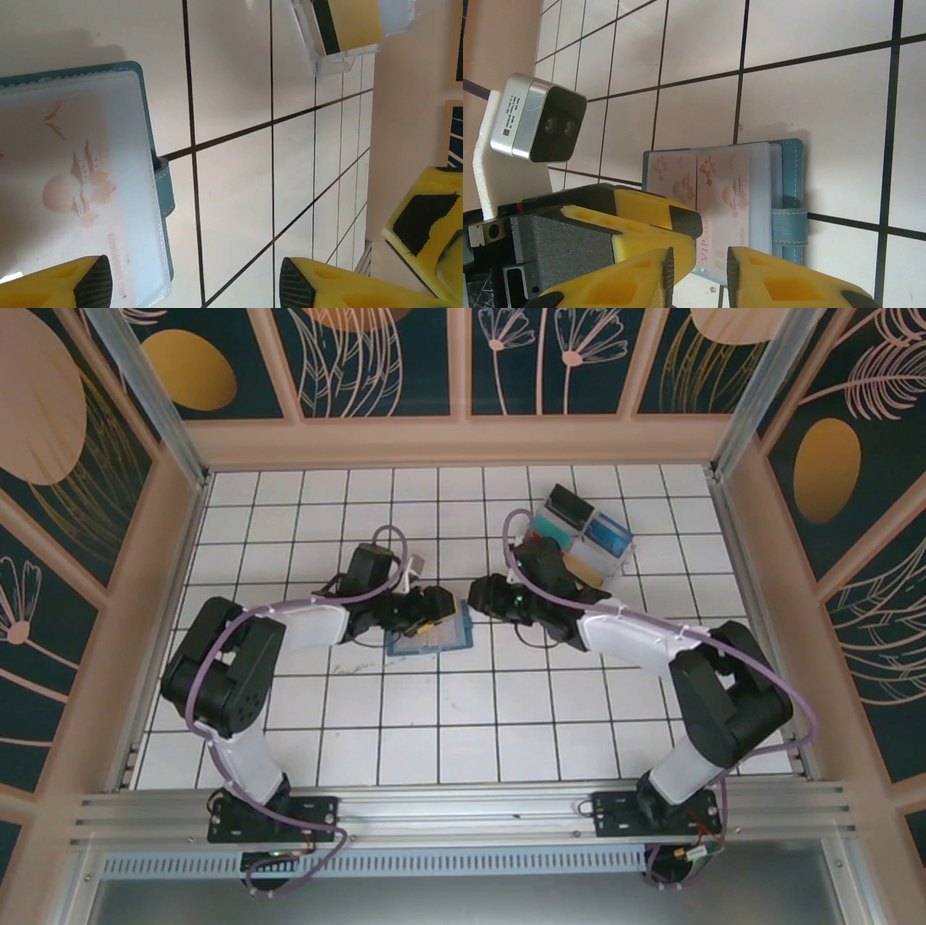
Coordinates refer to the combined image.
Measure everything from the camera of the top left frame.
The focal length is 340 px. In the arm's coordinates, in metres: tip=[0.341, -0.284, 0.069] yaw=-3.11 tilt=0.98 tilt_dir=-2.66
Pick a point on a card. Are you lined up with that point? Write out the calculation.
Card: pixel (32, 191)
Going straight down, the gripper lands at: (94, 238)
Offset right in the image ≈ -0.022 m
Offset up in the image ≈ 0.021 m
Image right, in the arm's axes = (cos(yaw), sin(yaw)) = (cos(-3.11), sin(-3.11)) = (-1.000, -0.032)
Image up, in the arm's axes = (-sin(yaw), cos(yaw)) = (0.032, -1.000)
Move = offset right × image right + offset up × image up = -0.022 × (-1.000, -0.032) + 0.021 × (0.032, -1.000) = (0.023, -0.020) m
New position = tip + move = (0.341, -0.284) + (0.023, -0.020) = (0.364, -0.304) m
Length of the move = √(0.023² + (-0.020)²) = 0.030 m
Lined up (within 0.02 m)? 0.030 ≥ 0.02, so no
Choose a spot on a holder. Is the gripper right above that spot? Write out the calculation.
Holder: pixel (160, 191)
Going straight down, the gripper lands at: (94, 238)
Offset right in the image ≈ 0.032 m
Offset up in the image ≈ 0.012 m
Image right, in the arm's axes = (cos(yaw), sin(yaw)) = (cos(-3.11), sin(-3.11)) = (-1.000, -0.032)
Image up, in the arm's axes = (-sin(yaw), cos(yaw)) = (0.032, -1.000)
Move = offset right × image right + offset up × image up = 0.032 × (-1.000, -0.032) + 0.012 × (0.032, -1.000) = (-0.032, -0.013) m
New position = tip + move = (0.341, -0.284) + (-0.032, -0.013) = (0.309, -0.297) m
Length of the move = √((-0.032)² + (-0.013)²) = 0.035 m
Lined up (within 0.02 m)? 0.035 ≥ 0.02, so no
